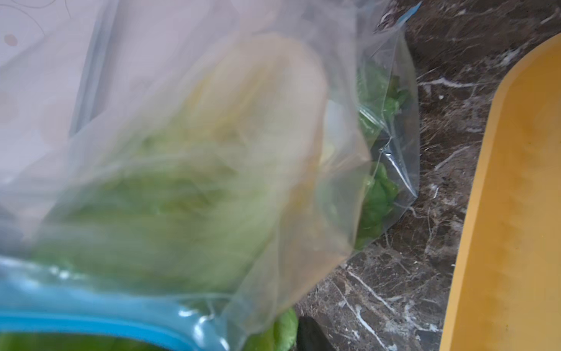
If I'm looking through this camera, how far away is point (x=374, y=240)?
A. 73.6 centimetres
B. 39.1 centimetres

B.

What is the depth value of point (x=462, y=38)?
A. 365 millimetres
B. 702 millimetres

A.

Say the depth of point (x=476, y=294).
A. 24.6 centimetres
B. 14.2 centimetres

A.

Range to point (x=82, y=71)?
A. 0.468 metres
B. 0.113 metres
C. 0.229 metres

A.

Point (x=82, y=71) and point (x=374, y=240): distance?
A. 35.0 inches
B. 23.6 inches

B.

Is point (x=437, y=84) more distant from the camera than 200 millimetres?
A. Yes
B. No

A.

